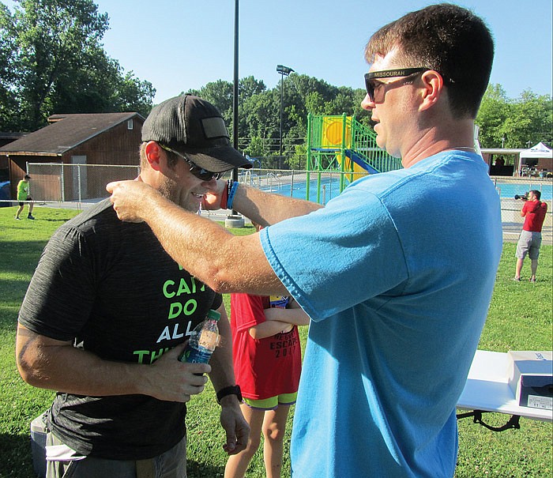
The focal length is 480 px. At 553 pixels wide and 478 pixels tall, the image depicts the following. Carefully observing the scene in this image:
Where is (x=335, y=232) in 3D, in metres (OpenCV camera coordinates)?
(0.15, -0.02, 1.21)

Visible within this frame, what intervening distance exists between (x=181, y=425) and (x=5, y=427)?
3.01m

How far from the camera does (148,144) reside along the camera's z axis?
2.03m

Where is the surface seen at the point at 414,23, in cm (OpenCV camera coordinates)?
(42, -65, 145)

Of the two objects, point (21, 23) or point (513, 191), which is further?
point (21, 23)

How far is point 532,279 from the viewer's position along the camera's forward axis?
433 inches

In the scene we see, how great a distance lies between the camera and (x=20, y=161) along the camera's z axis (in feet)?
113

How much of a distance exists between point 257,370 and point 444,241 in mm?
2412

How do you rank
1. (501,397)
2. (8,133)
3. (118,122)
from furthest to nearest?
(8,133) > (118,122) > (501,397)

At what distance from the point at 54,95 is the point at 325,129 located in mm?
46574

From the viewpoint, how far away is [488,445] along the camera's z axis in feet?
14.3

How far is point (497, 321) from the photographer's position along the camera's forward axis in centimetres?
787

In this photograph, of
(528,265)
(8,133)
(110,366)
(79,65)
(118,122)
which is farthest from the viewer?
(79,65)

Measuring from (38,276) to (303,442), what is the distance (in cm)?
110

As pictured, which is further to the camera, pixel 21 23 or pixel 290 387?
pixel 21 23

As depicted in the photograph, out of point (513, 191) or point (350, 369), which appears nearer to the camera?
point (350, 369)

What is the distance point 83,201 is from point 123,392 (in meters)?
28.2

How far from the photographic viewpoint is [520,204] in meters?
24.5

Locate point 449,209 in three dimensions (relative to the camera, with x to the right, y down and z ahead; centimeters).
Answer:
(45, -8, 124)

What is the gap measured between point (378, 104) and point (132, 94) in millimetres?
68413

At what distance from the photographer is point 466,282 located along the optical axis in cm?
129

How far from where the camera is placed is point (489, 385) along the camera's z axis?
336 centimetres

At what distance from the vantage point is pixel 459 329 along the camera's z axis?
4.45 ft
